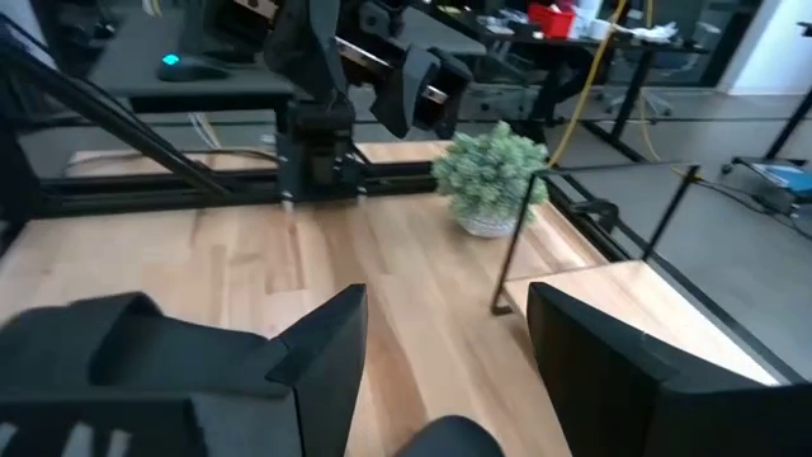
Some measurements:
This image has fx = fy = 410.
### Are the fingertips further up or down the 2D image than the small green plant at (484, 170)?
The fingertips are further down in the 2D image.

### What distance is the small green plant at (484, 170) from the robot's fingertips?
The straight-line distance between the gripper tips and the small green plant at (484, 170) is 41.3 cm.

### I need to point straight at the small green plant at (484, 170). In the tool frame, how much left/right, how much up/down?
In the gripper's own frame, pointing the fingers straight at the small green plant at (484, 170) calls for a shift of 7.4 cm to the right and 5.4 cm down.

